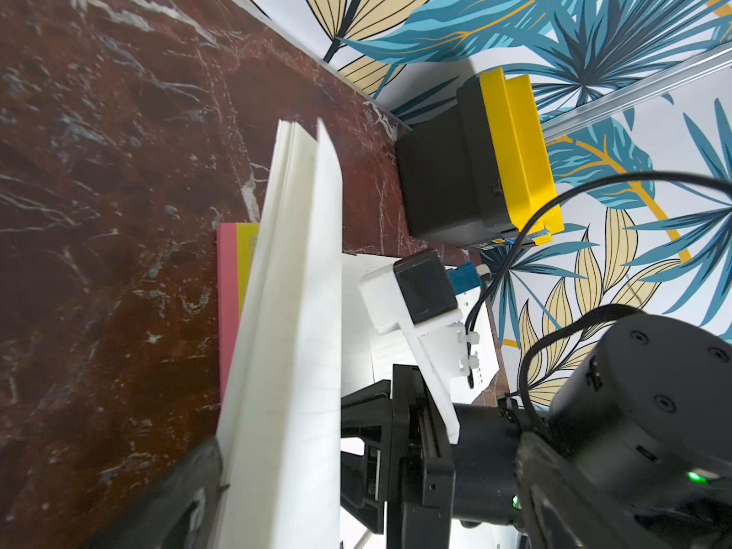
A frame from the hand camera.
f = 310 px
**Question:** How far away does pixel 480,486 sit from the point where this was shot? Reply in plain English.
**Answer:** Looking through the camera, pixel 480,486 is about 6.6 inches away.

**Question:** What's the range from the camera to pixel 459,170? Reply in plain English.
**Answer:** Pixel 459,170 has a depth from the camera of 15.0 inches.

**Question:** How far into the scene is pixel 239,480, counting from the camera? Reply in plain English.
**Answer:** The distance between the lens and pixel 239,480 is 3.6 inches.

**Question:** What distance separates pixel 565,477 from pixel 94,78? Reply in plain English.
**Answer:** A string stretched from pixel 565,477 to pixel 94,78 would measure 9.8 inches.

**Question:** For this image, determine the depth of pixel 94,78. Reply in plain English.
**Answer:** Pixel 94,78 is at a depth of 6.2 inches.

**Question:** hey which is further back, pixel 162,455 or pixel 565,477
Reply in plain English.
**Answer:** Between pixel 162,455 and pixel 565,477, the more distant from the lens is pixel 162,455.

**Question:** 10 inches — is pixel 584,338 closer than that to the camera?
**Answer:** no

